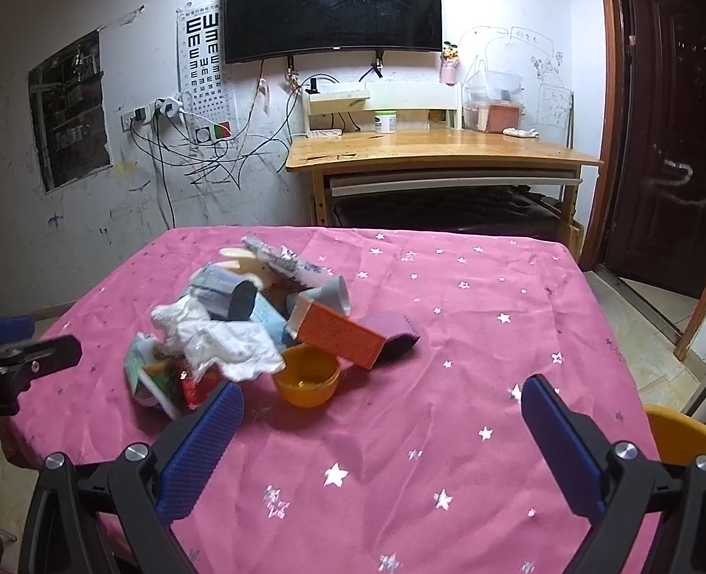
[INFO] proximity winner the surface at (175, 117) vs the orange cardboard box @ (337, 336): The orange cardboard box @ (337, 336).
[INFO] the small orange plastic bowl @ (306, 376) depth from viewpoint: 0.21 meters.
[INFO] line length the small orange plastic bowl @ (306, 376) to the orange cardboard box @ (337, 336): 0.04 meters.
